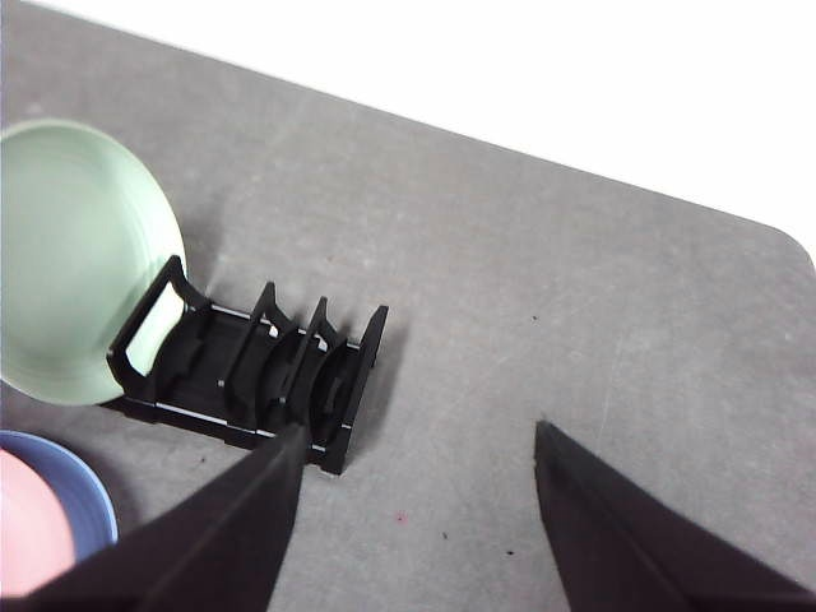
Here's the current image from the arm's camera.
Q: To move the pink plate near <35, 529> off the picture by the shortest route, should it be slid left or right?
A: left
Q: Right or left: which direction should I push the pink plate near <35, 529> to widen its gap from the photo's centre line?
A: left
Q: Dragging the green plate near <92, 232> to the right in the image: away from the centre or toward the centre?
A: toward the centre
